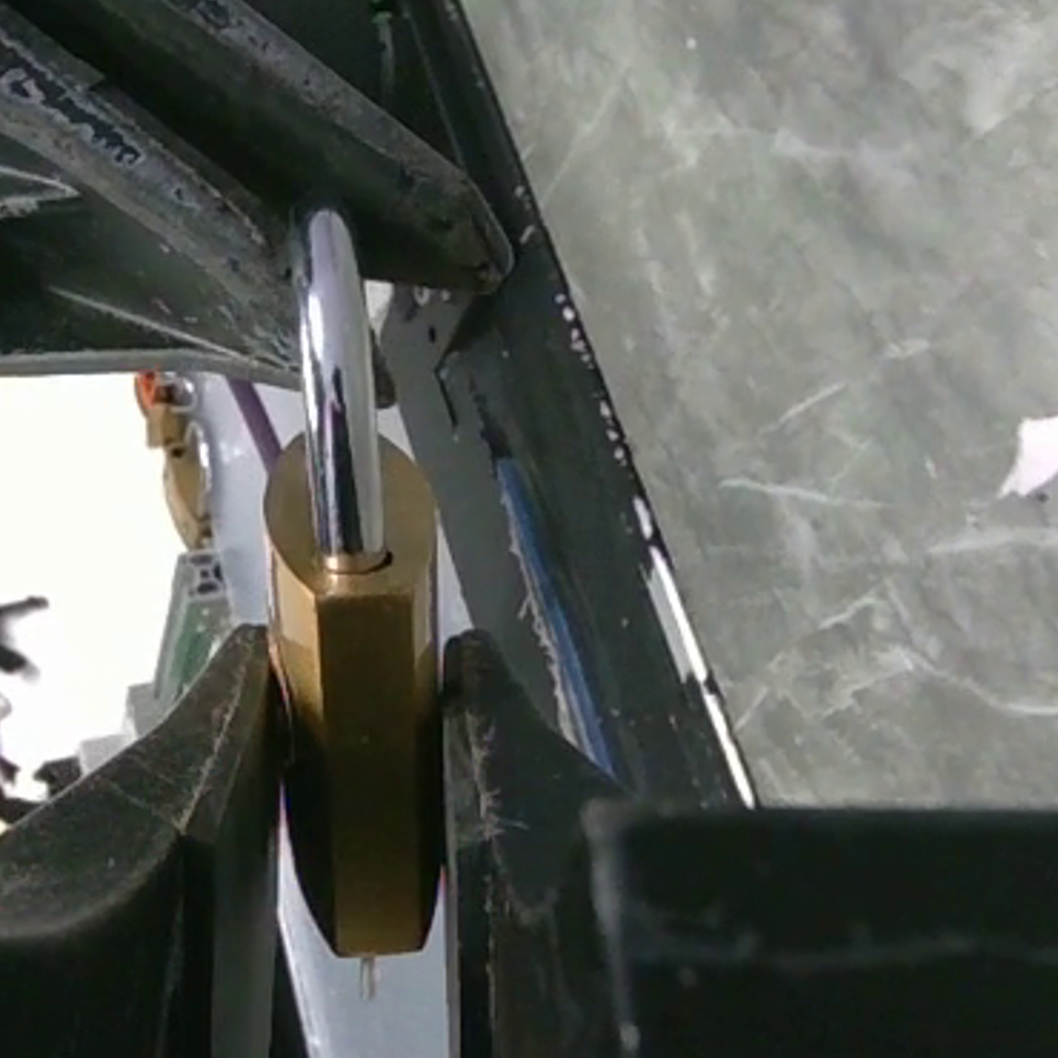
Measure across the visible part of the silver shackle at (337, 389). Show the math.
Physical size ≈ 3.4 cm
Edge pixels: (323, 209), (352, 571)
Size in the image = √((352 − 323)² + (571 − 209)²) = 363 px
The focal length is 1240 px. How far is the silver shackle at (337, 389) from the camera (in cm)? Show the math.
Distance from the camera = focal length × physical size ÷ size in the image = 1240 × 3.4 ÷ 363 = 11.6 cm
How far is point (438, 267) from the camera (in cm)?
12.3
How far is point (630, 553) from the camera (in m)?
0.325
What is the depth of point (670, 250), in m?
0.292
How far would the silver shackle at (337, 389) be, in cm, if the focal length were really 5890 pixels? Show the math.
Distance from the camera = focal length × physical size ÷ size in the image = 5890 × 3.4 ÷ 363 = 55.2 cm
